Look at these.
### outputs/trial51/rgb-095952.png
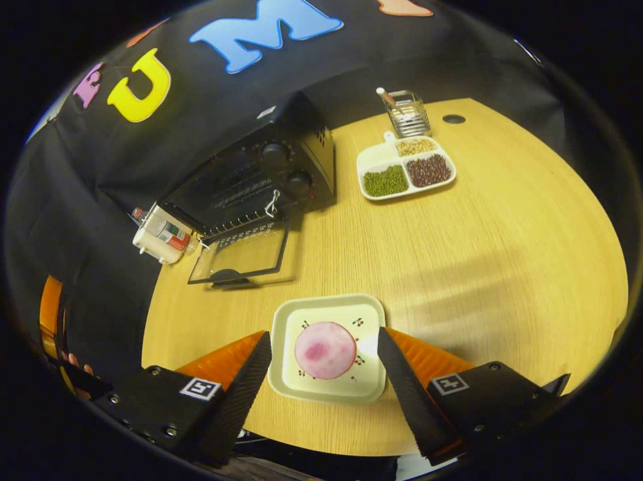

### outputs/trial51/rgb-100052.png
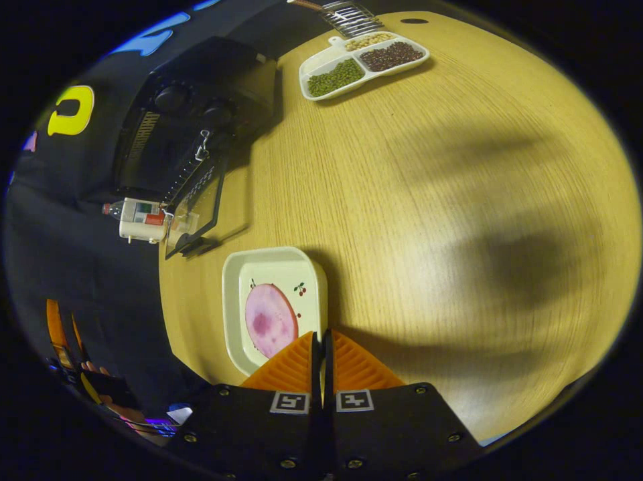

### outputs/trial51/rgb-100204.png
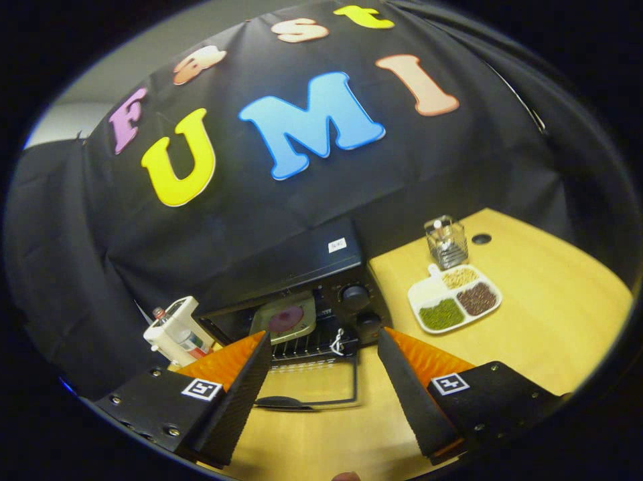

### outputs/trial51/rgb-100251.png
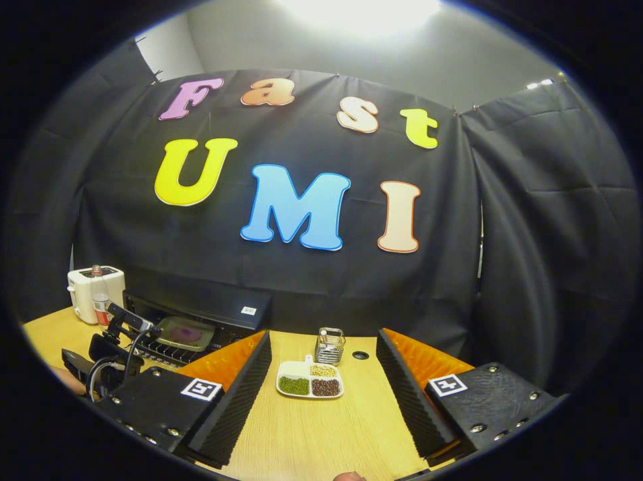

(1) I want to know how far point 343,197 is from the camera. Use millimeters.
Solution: About 696 millimeters.
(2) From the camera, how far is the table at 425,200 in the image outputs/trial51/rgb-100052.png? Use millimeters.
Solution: About 122 millimeters.
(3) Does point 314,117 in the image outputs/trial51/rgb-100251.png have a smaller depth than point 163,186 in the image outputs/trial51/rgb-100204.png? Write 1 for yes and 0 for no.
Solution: 0
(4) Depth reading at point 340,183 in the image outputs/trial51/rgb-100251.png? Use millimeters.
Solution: About 692 millimeters.
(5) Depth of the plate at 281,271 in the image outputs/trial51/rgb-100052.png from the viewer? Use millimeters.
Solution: About 180 millimeters.
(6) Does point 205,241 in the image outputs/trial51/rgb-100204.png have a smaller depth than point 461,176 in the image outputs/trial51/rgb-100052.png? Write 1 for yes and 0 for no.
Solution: 0
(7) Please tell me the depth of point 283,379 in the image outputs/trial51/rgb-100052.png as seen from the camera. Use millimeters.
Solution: About 80 millimeters.
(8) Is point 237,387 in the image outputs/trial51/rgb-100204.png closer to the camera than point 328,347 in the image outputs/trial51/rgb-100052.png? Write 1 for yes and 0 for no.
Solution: 1
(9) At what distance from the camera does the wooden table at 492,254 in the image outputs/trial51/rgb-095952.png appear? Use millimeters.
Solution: About 184 millimeters.
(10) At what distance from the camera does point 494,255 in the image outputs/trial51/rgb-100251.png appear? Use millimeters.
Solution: About 636 millimeters.
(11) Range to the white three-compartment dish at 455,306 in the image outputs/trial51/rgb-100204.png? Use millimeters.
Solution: About 306 millimeters.
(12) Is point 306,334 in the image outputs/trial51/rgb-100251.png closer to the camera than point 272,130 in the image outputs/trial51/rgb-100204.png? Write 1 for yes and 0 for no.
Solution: 0
